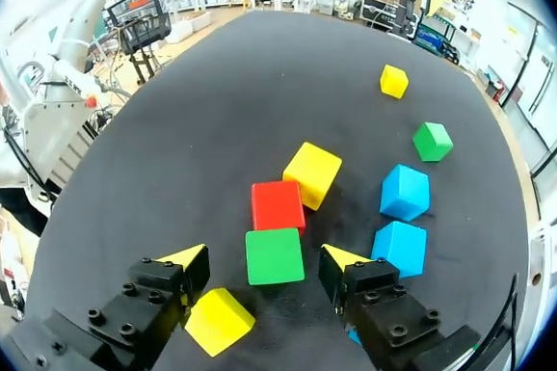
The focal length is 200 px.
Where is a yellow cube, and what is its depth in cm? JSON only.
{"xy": [312, 173], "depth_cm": 12.9}
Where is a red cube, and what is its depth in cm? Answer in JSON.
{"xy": [278, 205], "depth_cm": 11.9}
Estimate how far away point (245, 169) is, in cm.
16.8
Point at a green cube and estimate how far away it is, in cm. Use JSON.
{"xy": [274, 254], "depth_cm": 10.4}
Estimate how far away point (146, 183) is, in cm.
16.2
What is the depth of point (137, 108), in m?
0.221
